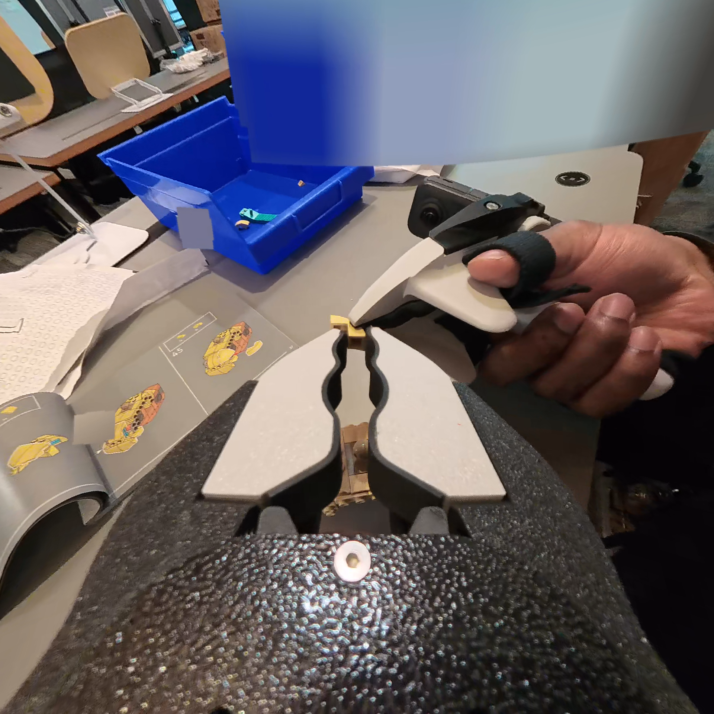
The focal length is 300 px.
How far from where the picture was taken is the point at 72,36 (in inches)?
47.35

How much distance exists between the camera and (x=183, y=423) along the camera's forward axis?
0.244m

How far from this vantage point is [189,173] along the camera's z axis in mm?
468

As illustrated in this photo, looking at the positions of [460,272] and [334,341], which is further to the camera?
[460,272]

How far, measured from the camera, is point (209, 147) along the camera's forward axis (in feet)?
1.557

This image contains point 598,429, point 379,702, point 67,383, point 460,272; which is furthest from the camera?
point 67,383

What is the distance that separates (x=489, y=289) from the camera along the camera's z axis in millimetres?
140

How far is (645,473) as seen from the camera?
0.159 m

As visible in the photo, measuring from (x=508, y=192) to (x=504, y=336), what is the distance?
0.294 meters

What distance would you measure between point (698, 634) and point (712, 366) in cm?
11.8

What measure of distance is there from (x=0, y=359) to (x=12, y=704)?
0.391 m

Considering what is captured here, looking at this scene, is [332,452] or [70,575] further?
[70,575]

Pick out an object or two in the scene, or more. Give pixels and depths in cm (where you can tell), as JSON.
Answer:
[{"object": "blue bin", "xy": [185, 181]}, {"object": "open instruction booklet", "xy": [174, 386], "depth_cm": 26.9}]

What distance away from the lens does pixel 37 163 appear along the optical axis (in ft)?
4.046

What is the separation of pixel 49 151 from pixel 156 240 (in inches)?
55.46

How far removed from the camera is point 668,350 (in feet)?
0.486

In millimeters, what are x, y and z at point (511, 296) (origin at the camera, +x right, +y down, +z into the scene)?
(74, -29, 143)

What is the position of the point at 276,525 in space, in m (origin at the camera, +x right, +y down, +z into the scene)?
(-0.015, 0.032, 0.057)
